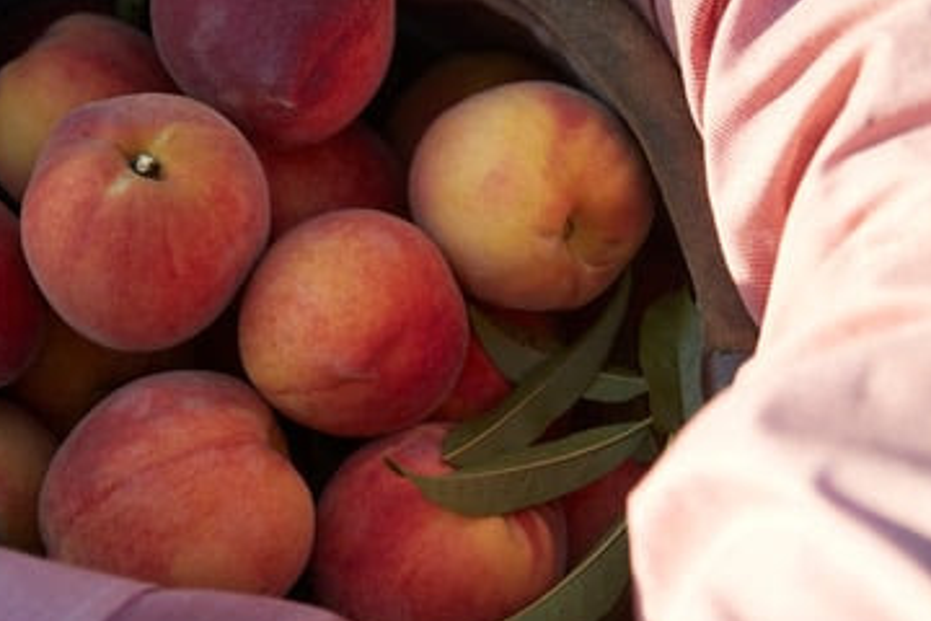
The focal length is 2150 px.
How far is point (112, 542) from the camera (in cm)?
57.6
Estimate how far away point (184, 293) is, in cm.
59.3
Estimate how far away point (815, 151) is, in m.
0.537
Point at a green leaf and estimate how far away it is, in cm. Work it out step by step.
Location: (531, 472)
Edges: (428, 498), (647, 438)
Apparent size = √((647 − 428)² + (498 − 438)²) = 227 px
Physical size ≈ 6.4 cm
Distance from the camera = focal length × physical size ÷ apparent size = 2150 × 6.4 ÷ 227 = 60.6 cm
